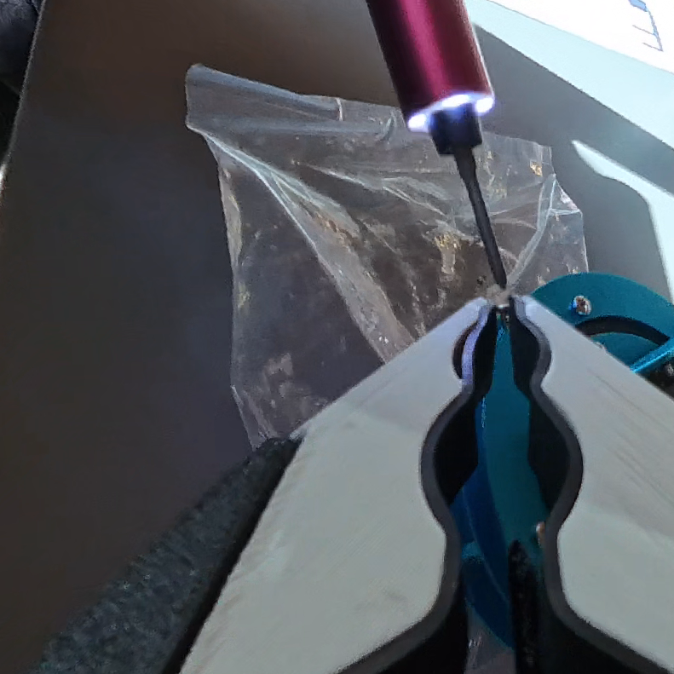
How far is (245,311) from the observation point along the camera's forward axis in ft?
0.774

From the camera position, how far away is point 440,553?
76 millimetres

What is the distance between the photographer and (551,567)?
0.071m

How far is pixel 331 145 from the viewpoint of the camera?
0.275 m

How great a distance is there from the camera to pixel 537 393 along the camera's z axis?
99 mm

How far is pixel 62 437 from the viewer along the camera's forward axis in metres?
0.203

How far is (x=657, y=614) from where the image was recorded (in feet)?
0.206

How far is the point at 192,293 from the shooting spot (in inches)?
9.14

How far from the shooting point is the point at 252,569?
7.9cm
